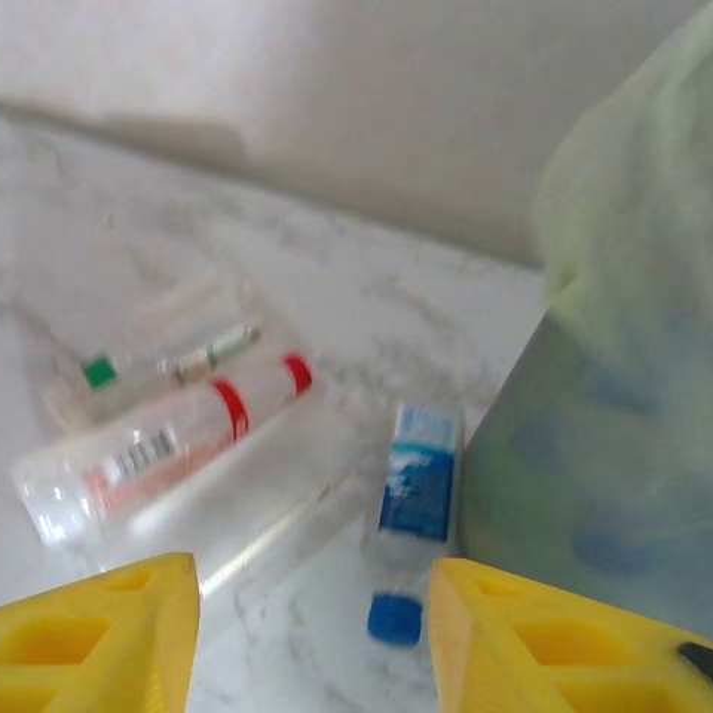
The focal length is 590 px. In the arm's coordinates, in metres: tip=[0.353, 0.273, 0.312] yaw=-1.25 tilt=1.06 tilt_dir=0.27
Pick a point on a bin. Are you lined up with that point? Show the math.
Bin: at (669, 401)
Going straight down, the gripper lands: below the image
Error right in the image ≈ 0.107 m
Error up in the image ≈ 0.067 m
Image right, in the arm's axes = (cos(yaw), sin(yaw)) = (cos(-1.25), sin(-1.25)) = (0.315, -0.949)
Image up, in the arm's axes = (-sin(yaw), cos(yaw)) = (0.949, 0.315)
Move = error right * image right + error up * image up = 0.107 * (0.315, -0.949) + 0.067 * (0.949, 0.315) = (0.097, -0.080) m
Goal = tip + move = (0.353, 0.273) + (0.097, -0.080) = (0.450, 0.193) m
Length of the move = sqrt(0.097^2 + (-0.080)^2) = 0.126 m
Lined up (within 0.02 m)? 0.126 >= 0.02, so no
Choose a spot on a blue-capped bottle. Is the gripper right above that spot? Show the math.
Blue-capped bottle: at (416, 490)
Going straight down, the gripper lands: below the image
Error right in the image ≈ 0.081 m
Error up in the image ≈ 0.121 m
Image right, in the arm's axes = (cos(yaw), sin(yaw)) = (cos(-1.25), sin(-1.25)) = (0.315, -0.949)
Image up, in the arm's axes = (-sin(yaw), cos(yaw)) = (0.949, 0.315)
Move = error right * image right + error up * image up = 0.081 * (0.315, -0.949) + 0.121 * (0.949, 0.315) = (0.140, -0.039) m
Goal = tip + move = (0.353, 0.273) + (0.140, -0.039) = (0.493, 0.234) m
Length of the move = sqrt(0.140^2 + (-0.039)^2) = 0.145 m
Lined up (within 0.02 m)? 0.145 >= 0.02, so no
